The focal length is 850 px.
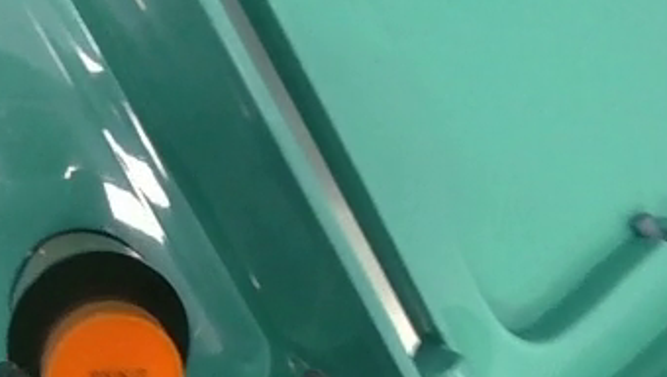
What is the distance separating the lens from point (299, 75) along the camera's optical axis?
16.4 centimetres

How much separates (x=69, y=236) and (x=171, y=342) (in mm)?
93

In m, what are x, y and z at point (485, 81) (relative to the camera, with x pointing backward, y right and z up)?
(-0.219, 0.035, 0.025)

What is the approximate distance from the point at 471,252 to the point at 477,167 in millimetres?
21

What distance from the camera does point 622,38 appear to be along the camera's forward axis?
0.778 feet

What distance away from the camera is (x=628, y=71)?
237mm

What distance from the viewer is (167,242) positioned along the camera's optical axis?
0.879ft

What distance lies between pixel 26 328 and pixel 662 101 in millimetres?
172

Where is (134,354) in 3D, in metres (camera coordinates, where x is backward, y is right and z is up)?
(-0.162, -0.039, -0.033)

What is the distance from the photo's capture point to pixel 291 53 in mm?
162

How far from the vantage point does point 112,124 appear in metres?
0.260

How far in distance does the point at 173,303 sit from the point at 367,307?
46mm

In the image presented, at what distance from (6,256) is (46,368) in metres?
0.104

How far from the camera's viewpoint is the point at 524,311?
217mm

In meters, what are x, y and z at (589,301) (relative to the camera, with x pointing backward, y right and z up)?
(-0.218, 0.061, -0.028)

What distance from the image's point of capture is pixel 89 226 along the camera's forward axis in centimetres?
25.8

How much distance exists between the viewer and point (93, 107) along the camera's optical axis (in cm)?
25.8

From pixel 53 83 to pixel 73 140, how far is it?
0.059ft
